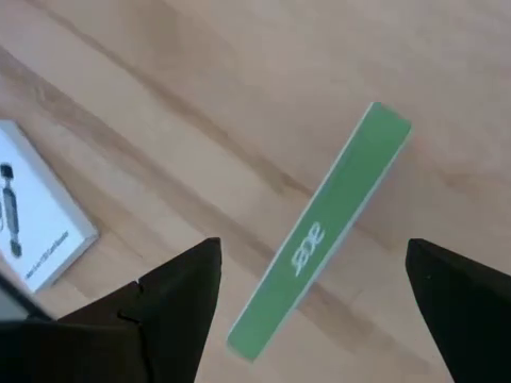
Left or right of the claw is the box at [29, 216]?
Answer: left
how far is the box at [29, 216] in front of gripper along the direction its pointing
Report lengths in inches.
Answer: 5.4
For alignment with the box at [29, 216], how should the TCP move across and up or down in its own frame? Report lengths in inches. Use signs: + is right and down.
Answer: [-7.9, 2.0]
